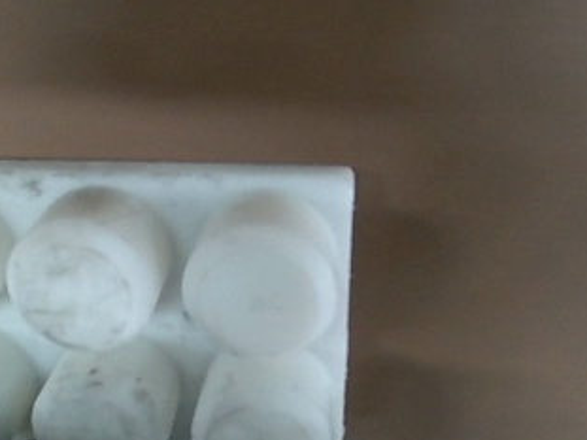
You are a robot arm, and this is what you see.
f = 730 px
From the viewpoint of this photo, the spot at column 210, row 253 is 0.117 metres away.
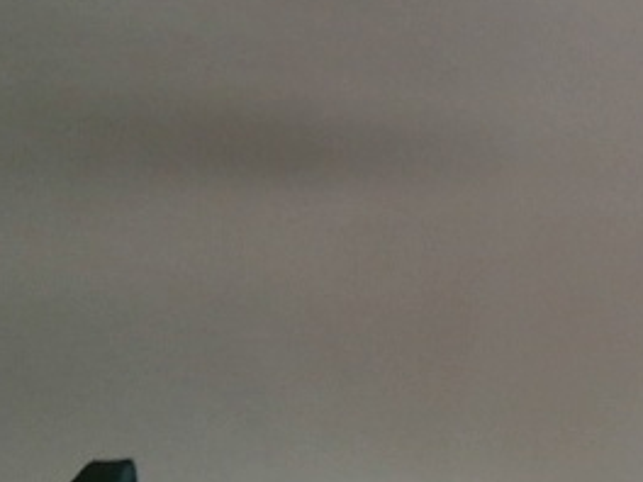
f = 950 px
From the viewpoint of this photo, the spot at column 576, row 466 is 0.587 metres away.
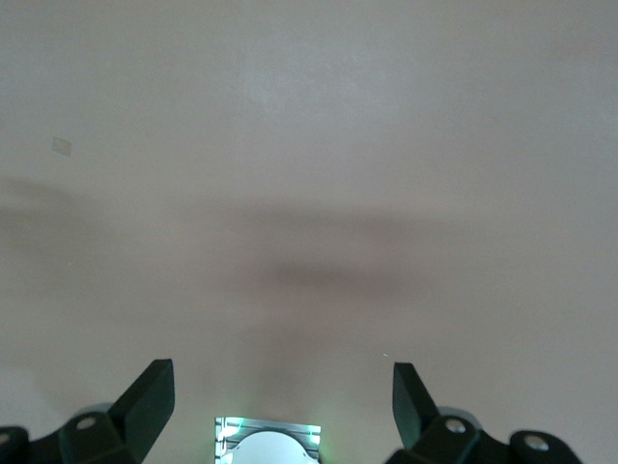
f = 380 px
From the viewpoint of this photo, the spot at column 318, row 341 is 0.648 metres away.
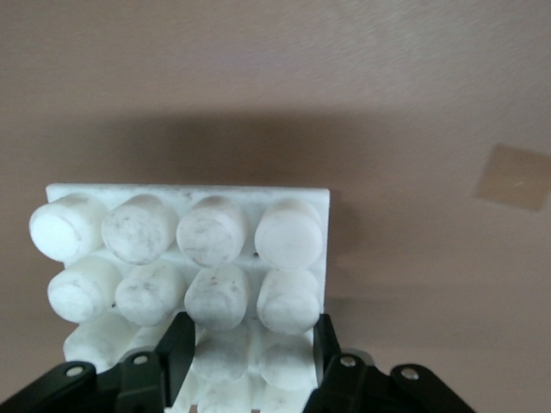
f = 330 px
From the viewpoint of this photo, the spot at column 501, row 158 is 0.135 metres away.
